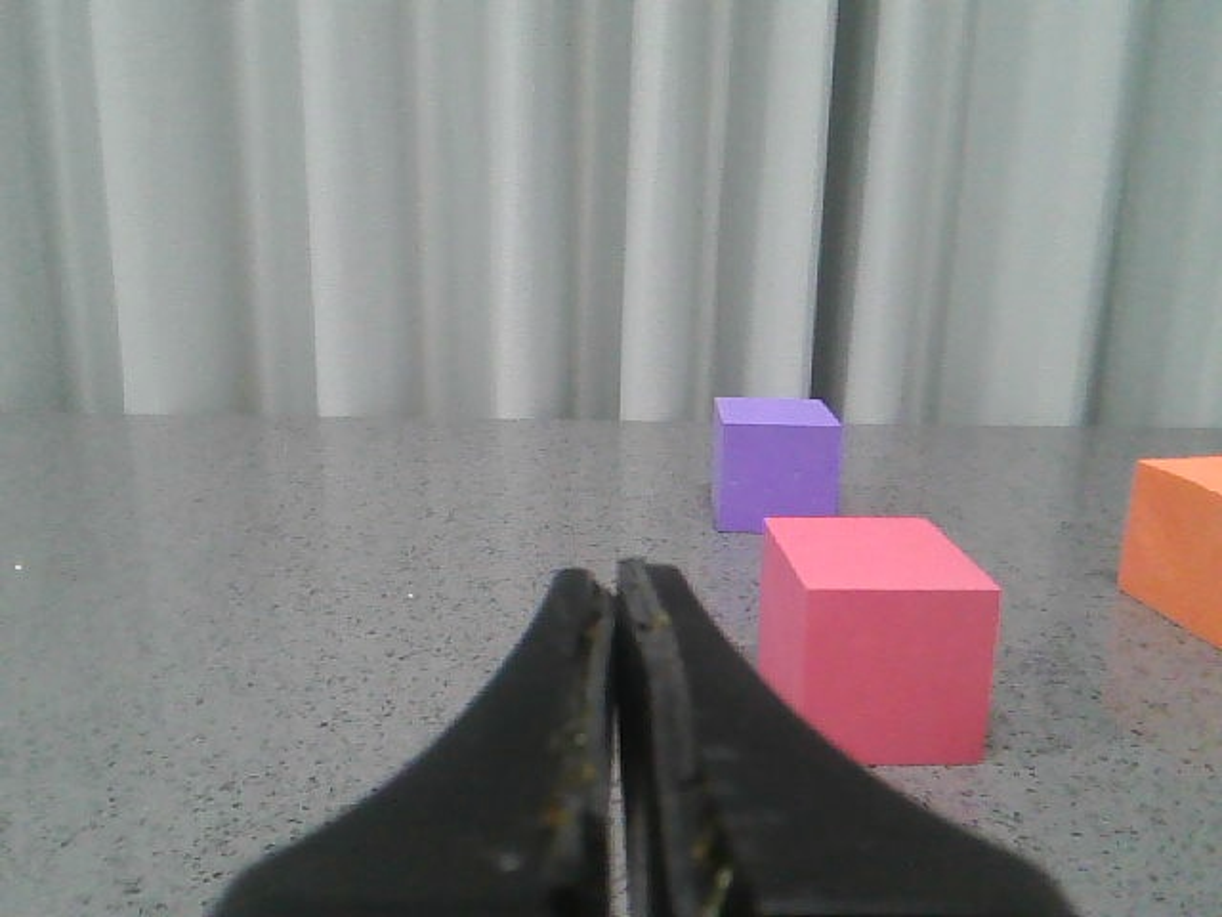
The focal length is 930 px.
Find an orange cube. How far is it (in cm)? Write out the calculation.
Position in the image: (1173, 533)
Edge pixels: (1170, 459), (1170, 618)
Span in the image = 618 − 459 = 159 px
Actual span ≈ 6.8 cm
Depth = focal length × actual span / span in the image = 930 × 6.8 / 159 = 39.8 cm
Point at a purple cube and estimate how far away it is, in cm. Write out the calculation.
Position in the image: (774, 444)
Edge pixels: (713, 465), (839, 465)
Span in the image = 839 − 713 = 126 px
Actual span ≈ 6.5 cm
Depth = focal length × actual span / span in the image = 930 × 6.5 / 126 = 48.0 cm
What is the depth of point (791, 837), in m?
0.061
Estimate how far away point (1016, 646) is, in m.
0.379
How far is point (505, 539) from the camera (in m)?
0.479
